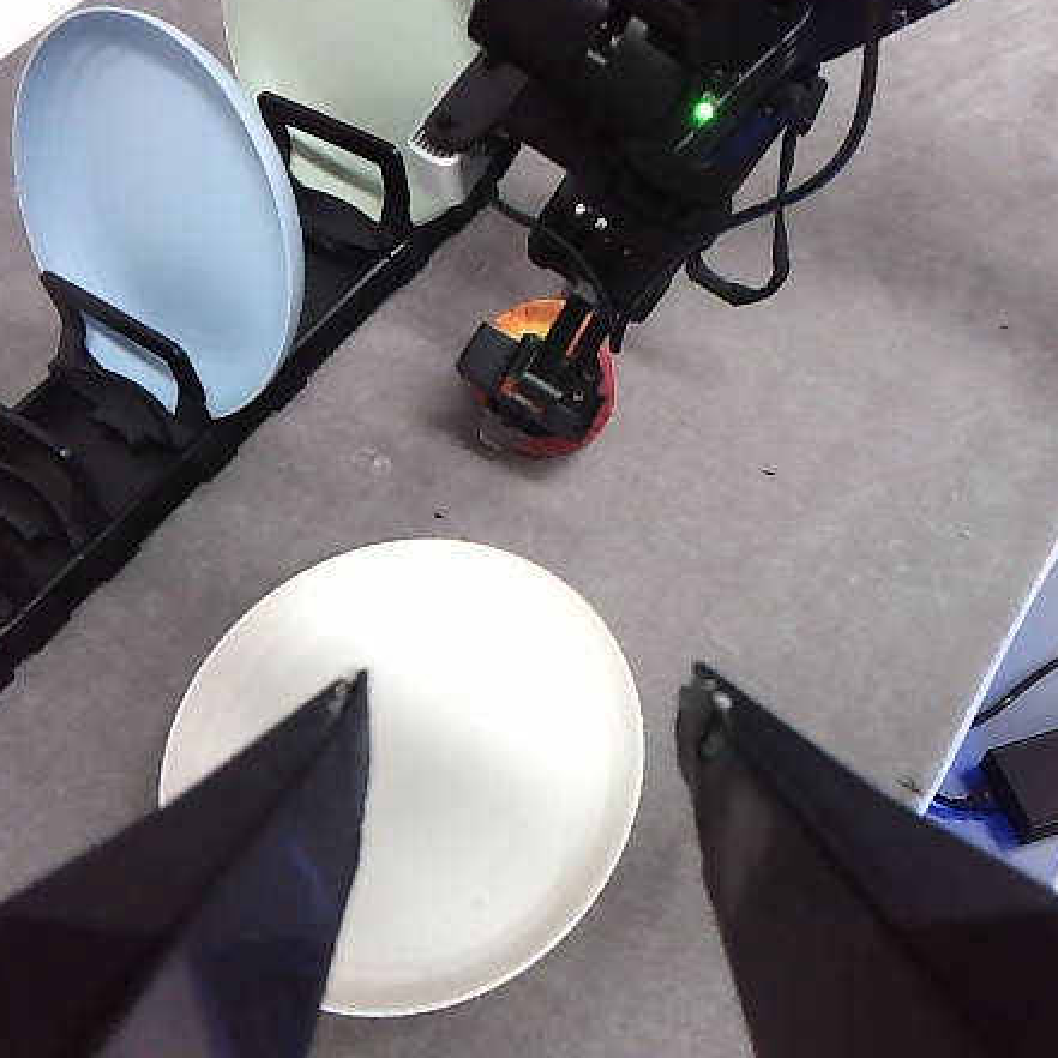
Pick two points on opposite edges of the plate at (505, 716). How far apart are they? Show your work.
Real span ≈ 19.9 cm
Edges: (283, 586), (560, 936)
Apparent span = √((560 - 283)² + (936 - 586)²) = 446 px
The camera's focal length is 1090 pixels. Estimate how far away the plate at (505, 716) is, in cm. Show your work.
Distance = focal length × real span / apparent span = 1090 × 19.9 / 446 = 48.6 cm
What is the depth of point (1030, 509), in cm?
51.7
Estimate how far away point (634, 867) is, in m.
0.45
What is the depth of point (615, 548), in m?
0.53
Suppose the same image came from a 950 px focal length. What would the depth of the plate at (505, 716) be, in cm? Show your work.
Distance = focal length × real span / apparent span = 950 × 19.9 / 446 = 42.4 cm
